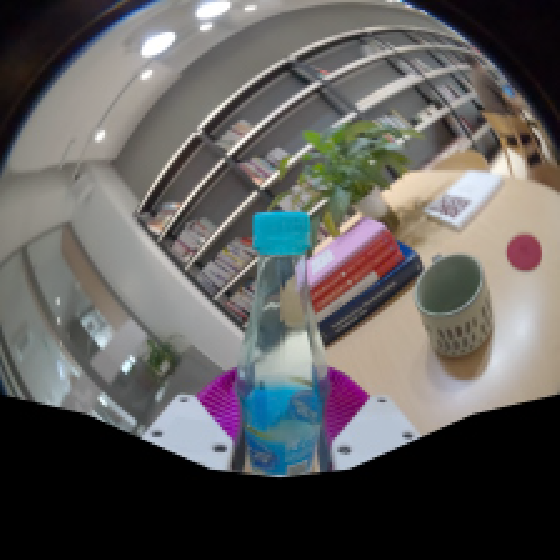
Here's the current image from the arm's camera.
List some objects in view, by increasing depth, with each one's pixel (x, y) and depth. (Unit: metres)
- red book: [386, 241]; 0.347 m
- red book: [391, 258]; 0.354 m
- dark blue book: [363, 306]; 0.380 m
- pink book: [343, 248]; 0.409 m
- potted green plant: [346, 166]; 0.440 m
- potted green plant: [161, 358]; 2.082 m
- red book: [233, 308]; 2.309 m

